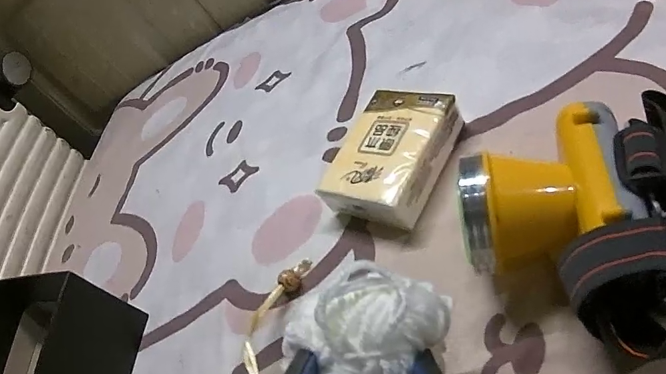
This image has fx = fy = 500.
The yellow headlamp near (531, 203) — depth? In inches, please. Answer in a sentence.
The distance from the camera to the yellow headlamp near (531, 203) is 6.8 in.
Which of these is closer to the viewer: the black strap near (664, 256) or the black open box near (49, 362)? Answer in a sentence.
Comparing the black strap near (664, 256) with the black open box near (49, 362), the nearer to the camera is the black strap.
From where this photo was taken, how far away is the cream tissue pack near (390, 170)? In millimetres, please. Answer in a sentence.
The camera sees the cream tissue pack near (390, 170) at a depth of 242 mm.
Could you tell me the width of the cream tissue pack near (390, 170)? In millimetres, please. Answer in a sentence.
The true width of the cream tissue pack near (390, 170) is 56 mm.
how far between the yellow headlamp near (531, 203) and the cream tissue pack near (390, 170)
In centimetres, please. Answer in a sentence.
Measured point to point, the yellow headlamp near (531, 203) and the cream tissue pack near (390, 170) are 8.7 cm apart.
